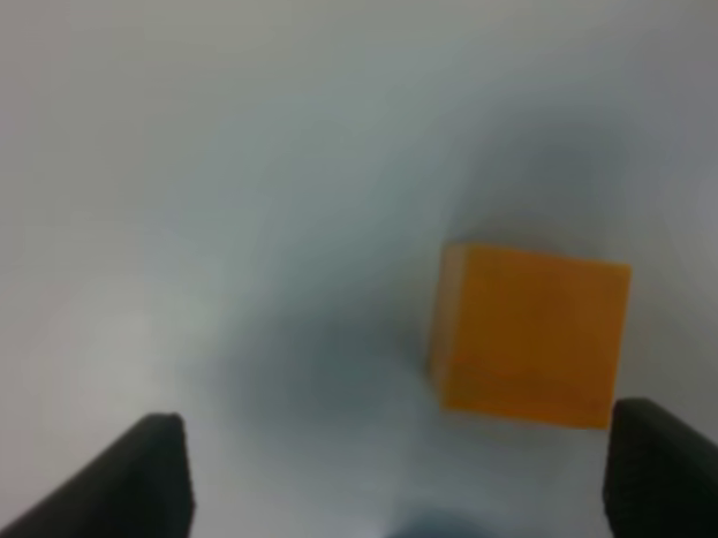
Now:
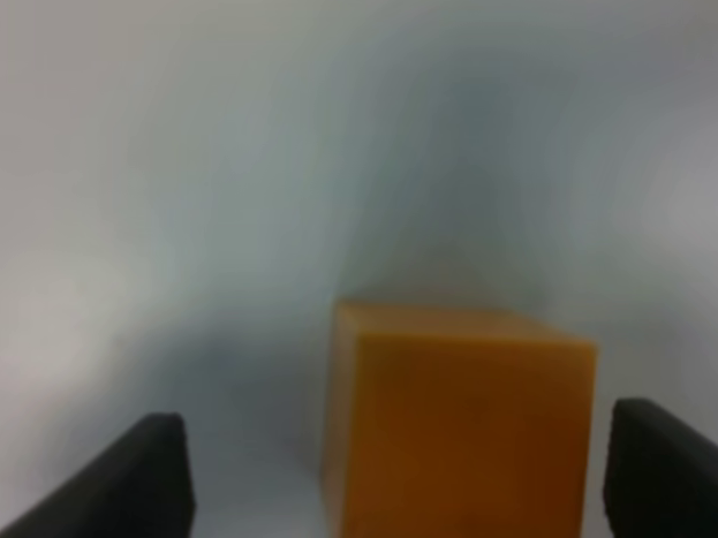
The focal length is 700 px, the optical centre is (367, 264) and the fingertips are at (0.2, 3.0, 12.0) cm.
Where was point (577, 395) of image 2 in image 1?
[615, 300]
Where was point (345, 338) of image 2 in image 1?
[454, 259]
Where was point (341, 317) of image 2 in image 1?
[447, 251]
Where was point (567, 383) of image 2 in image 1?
[609, 291]
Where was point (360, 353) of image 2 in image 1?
[468, 258]
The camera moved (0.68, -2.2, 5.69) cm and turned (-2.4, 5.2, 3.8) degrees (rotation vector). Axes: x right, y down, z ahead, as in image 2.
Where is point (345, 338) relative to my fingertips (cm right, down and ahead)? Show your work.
In image 1: (454, 259)
Lens distortion: small
Without the rotation = (454, 259) rotated by (2.4, -5.2, -3.8) degrees = (389, 226)
Disparity in y = 226 − 338 = -112 px
Pixels from centre = 226 − 264 = -38 px
Depth = (focal length × move down − pixels from centre × move ahead) ÷ disparity = (700 × (-2.2) − (-38) × 5.69) ÷ (-112) = (-1540 − (-216.22)) ÷ (-112) = -1323.78 ÷ (-112) = 11.8 cm
Right of the camera = (x − centre x) × depth ÷ focal length = (345 − 367) × 11.8 ÷ 700 = -0.4 cm
Down from the camera = (y − centre y) × depth ÷ focal length = (338 − 264) × 11.8 ÷ 700 = 1.2 cm
From the fingertips = (right, down, depth) − fingertips = (-0.4, 1.2, 11.8) − (0.2, 3.0, 12.0) = (-0.6, -1.8, -0.2) cm
If I closed now, would that point be between the fingertips? maybe
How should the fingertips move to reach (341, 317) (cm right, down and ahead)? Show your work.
In image 1: (447, 251)
Lens distortion: small
Without the rotation = (447, 251) rotated by (2.4, -5.2, -3.8) degrees = (381, 219)
Disparity in y = 219 − 317 = -98 px
Pixels from centre = 219 − 264 = -45 px
Depth = (focal length × move down − pixels from centre × move ahead) ÷ disparity = (700 × (-2.2) − (-45) × 5.69) ÷ (-98) = (-1540 − (-256.05)) ÷ (-98) = -1283.95 ÷ (-98) = 13.1 cm
Right of the camera = (x − centre x) × depth ÷ focal length = (341 − 367) × 13.1 ÷ 700 = -0.5 cm
Down from the camera = (y − centre y) × depth ÷ focal length = (317 − 264) × 13.1 ÷ 700 = 1.0 cm
From the fingertips = (right, down, depth) − fingertips = (-0.5, 1.0, 13.1) − (0.2, 3.0, 12.0) = (-0.7, -2.0, 1.1) cm
If I closed now, would that point be between the fingertips? no
